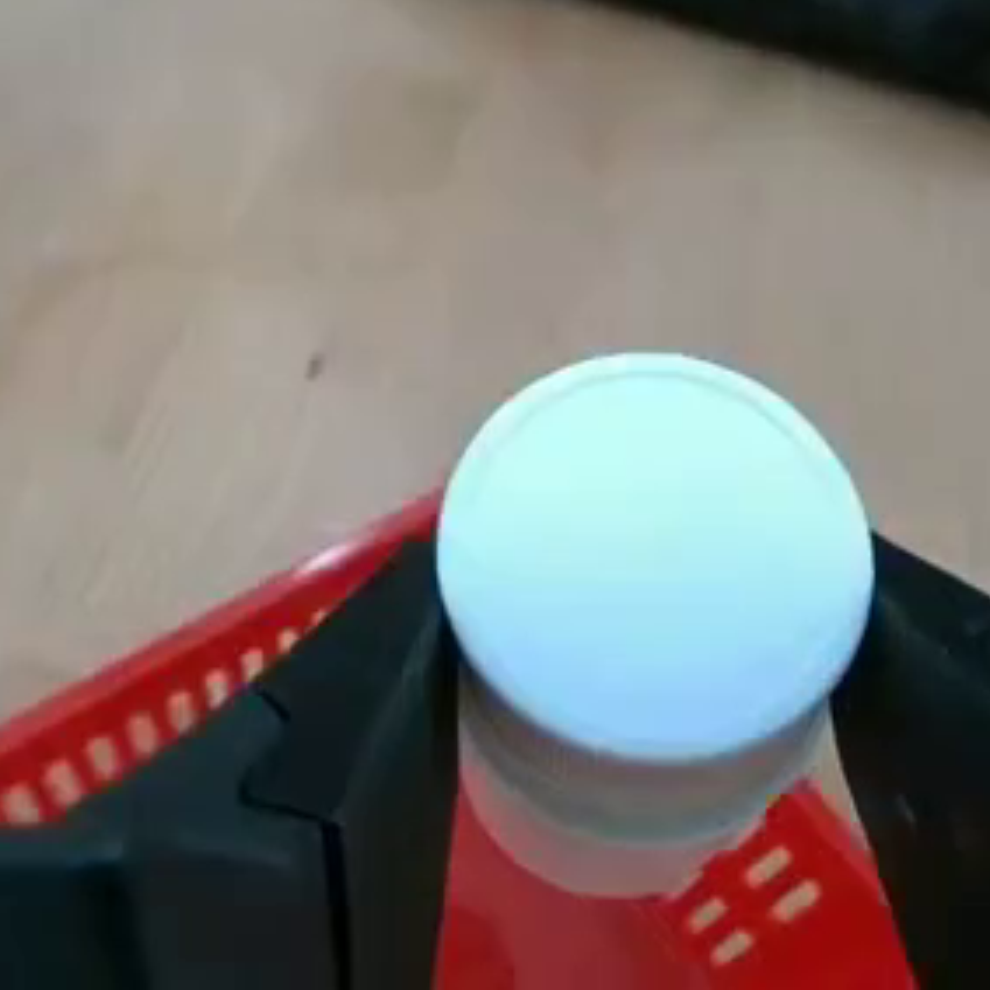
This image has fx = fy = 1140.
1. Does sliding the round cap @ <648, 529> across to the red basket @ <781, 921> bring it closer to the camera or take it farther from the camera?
Farther.
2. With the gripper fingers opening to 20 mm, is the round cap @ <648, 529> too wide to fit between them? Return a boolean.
True
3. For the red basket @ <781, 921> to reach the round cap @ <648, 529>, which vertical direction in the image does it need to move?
Up.
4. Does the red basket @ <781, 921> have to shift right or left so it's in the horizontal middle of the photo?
Left.
